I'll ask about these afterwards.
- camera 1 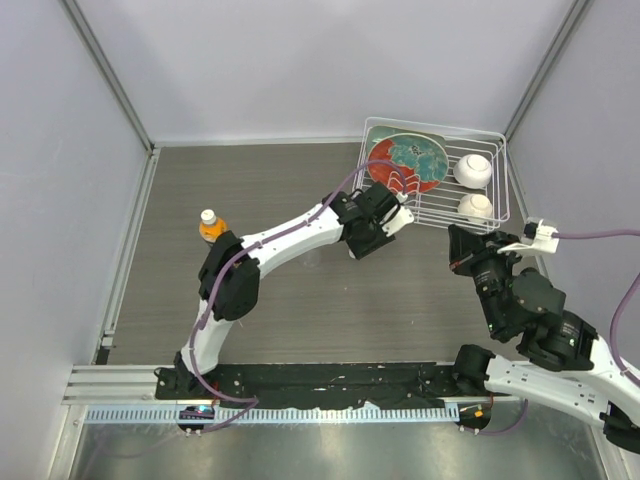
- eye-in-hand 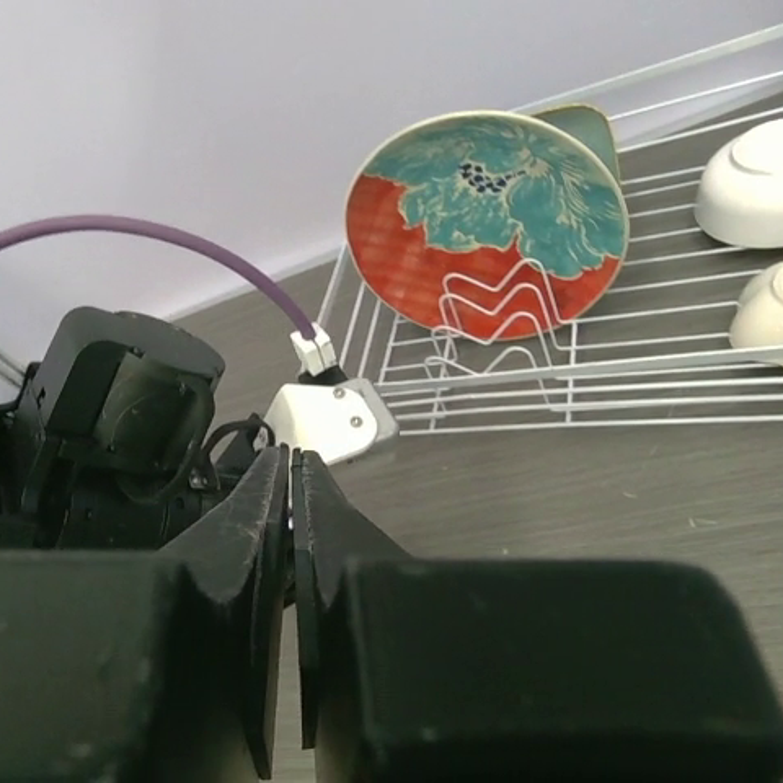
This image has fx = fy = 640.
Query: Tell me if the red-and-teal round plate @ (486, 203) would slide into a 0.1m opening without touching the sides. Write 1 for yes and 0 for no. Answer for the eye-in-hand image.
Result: 0
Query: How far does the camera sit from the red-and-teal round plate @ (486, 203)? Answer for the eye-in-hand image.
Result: approximately 0.493m
